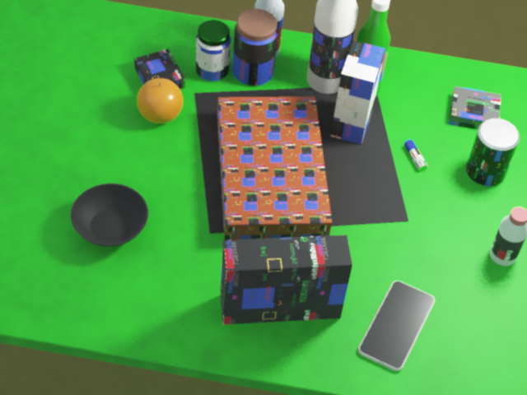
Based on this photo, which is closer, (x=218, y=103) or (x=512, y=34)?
(x=218, y=103)

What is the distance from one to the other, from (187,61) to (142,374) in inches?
37.84

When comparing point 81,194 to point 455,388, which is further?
point 81,194

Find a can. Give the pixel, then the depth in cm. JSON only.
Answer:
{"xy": [492, 152], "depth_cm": 191.2}

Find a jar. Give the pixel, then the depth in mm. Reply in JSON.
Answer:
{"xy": [254, 47], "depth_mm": 2018}

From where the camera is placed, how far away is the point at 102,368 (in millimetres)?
2764

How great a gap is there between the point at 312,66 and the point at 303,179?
274 millimetres

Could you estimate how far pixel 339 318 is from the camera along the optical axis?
5.893 feet

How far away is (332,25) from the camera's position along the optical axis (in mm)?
1966

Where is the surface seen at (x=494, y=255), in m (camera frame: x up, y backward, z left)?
(-0.100, -1.879, -0.397)

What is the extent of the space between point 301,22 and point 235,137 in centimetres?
169.8

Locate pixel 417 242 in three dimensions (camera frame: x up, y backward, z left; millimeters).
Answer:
(-78, -1903, -267)

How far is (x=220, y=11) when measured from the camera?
359.2cm

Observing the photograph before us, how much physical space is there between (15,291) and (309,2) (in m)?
2.094

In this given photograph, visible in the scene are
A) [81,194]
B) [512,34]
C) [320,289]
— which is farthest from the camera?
[512,34]

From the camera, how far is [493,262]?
1.886 meters

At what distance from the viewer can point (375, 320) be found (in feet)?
5.874

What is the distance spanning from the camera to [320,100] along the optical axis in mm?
2092

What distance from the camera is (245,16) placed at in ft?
6.655
